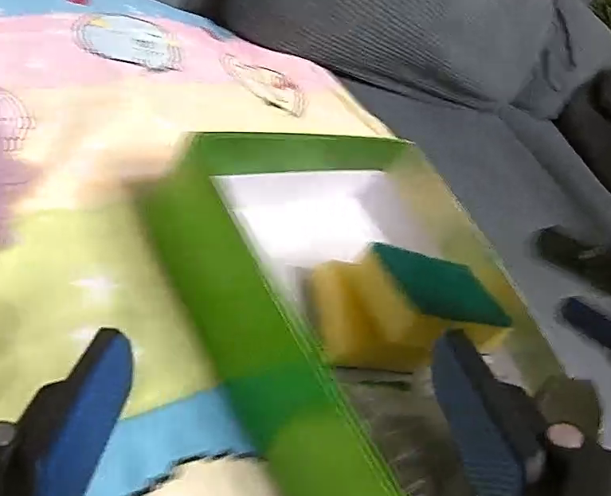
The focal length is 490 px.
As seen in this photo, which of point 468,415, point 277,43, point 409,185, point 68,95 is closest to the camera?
point 468,415

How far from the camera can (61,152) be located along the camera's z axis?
0.278 meters

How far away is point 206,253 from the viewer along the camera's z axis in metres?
0.233

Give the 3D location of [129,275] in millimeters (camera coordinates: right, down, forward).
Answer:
(-95, 16, 254)

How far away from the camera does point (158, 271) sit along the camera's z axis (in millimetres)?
265

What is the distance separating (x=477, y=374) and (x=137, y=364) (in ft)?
0.581

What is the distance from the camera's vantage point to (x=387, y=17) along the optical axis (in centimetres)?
51.2

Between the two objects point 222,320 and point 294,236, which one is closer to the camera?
point 222,320

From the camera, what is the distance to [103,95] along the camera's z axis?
329 millimetres

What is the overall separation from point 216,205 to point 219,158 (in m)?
0.046

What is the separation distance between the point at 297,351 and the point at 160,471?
8.7 cm

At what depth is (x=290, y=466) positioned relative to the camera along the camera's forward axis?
0.215 metres

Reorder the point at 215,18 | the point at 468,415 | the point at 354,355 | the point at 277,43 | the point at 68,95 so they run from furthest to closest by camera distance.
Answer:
the point at 215,18 → the point at 277,43 → the point at 68,95 → the point at 354,355 → the point at 468,415

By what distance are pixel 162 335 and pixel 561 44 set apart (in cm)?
110.7

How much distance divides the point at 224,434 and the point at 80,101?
0.248m

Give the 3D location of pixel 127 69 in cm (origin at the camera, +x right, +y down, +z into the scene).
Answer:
(-14.5, -14.4, 36.0)

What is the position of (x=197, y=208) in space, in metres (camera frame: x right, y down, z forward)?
(-0.053, -0.019, 0.235)

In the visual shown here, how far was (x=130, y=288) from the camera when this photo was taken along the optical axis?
0.249 m

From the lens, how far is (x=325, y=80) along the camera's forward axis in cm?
52.5

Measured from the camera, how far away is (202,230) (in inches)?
9.19

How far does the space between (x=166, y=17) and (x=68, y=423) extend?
49.7cm

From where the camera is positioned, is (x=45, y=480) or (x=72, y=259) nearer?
(x=45, y=480)
